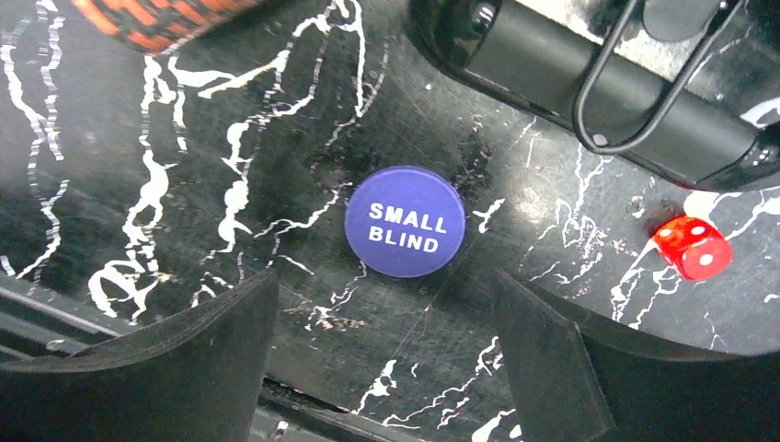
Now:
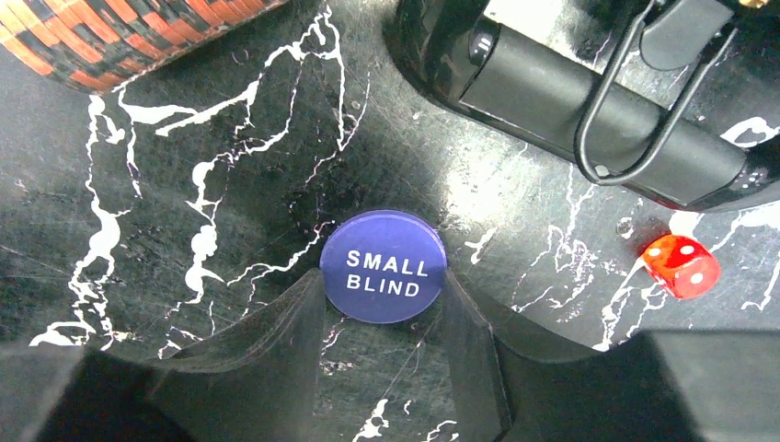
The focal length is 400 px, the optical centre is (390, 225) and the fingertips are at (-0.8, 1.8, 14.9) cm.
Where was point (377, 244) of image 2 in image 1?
[399, 198]
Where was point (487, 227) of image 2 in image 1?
[495, 198]
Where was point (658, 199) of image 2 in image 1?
[668, 177]
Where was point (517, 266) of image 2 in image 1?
[524, 238]
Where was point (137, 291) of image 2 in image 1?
[179, 237]
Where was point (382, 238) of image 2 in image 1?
[403, 192]
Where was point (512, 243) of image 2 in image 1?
[520, 215]
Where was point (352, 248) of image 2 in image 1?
[376, 200]
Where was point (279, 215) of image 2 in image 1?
[302, 175]
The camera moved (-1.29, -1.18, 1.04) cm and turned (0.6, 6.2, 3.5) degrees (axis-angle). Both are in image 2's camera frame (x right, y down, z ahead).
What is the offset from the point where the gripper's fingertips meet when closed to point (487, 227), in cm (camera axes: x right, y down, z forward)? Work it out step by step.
In image 1: (495, 198)
Lens distortion: small
Without the rotation = (495, 198) rotated by (-0.6, -6.2, -3.5) degrees = (448, 198)
Parallax in x = 448 - 487 = -39 px
Pixels from centre = 448 - 390 = 58 px
Depth = (focal length × move right - pixels from centre × move ahead) / parallax = (400 × (-1.29) - 58 × 1.04) / (-39) = (-516 - 60.32) / (-39) = -576.32 / (-39) = 14.8 cm
Right of the camera = (x - centre x) × depth / focal length = (487 - 390) × 14.8 / 400 = 3.6 cm
Down from the camera = (y - centre y) × depth / focal length = (227 - 225) × 14.8 / 400 = 0.1 cm
From the fingertips = (right, down, depth) - fingertips = (3.6, 0.1, 14.8) - (-0.8, 1.8, 14.9) = (4.4, -1.7, -0.1) cm
Between the fingers? maybe
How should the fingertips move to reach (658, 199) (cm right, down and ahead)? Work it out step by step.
In image 1: (668, 177)
Lens distortion: small
Without the rotation = (668, 177) rotated by (-0.6, -6.2, -3.5) degrees = (605, 170)
Parallax in x = 605 - 658 = -53 px
Pixels from centre = 605 - 390 = 215 px
Depth = (focal length × move right - pixels from centre × move ahead) / parallax = (400 × (-1.29) - 215 × 1.04) / (-53) = (-516 - 223.6) / (-53) = -739.6 / (-53) = 14.0 cm
Right of the camera = (x - centre x) × depth / focal length = (658 - 390) × 14.0 / 400 = 9.4 cm
Down from the camera = (y - centre y) × depth / focal length = (199 - 225) × 14.0 / 400 = -0.9 cm
From the fingertips = (right, down, depth) - fingertips = (9.4, -0.9, 14.0) - (-0.8, 1.8, 14.9) = (10.2, -2.7, -0.9) cm
Between the fingers? no
